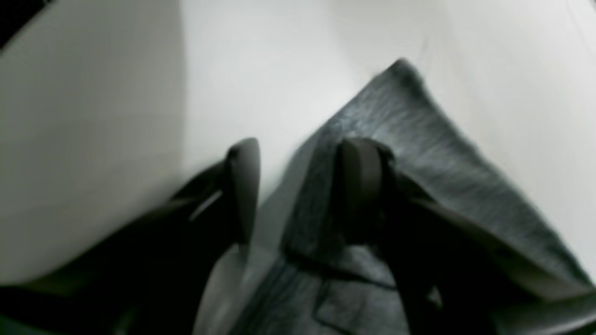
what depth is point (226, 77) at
13.3 cm.
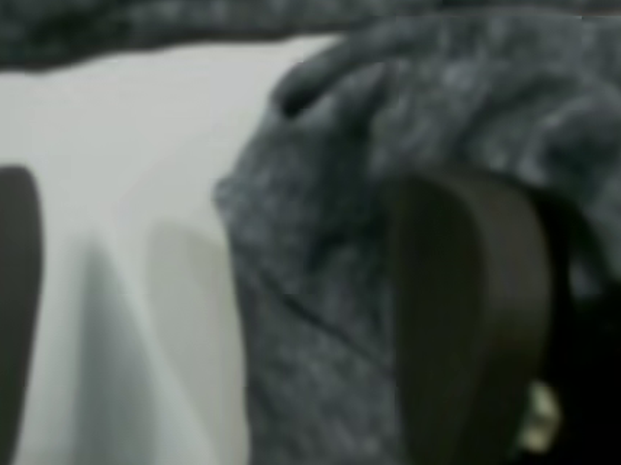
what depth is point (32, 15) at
12.1 cm.
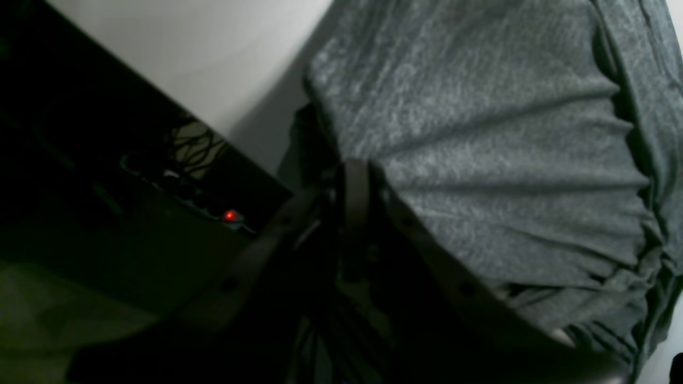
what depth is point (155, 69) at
12.0 cm.
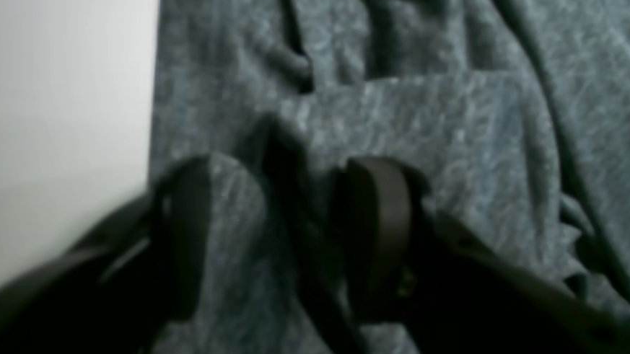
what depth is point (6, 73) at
9.2 cm.
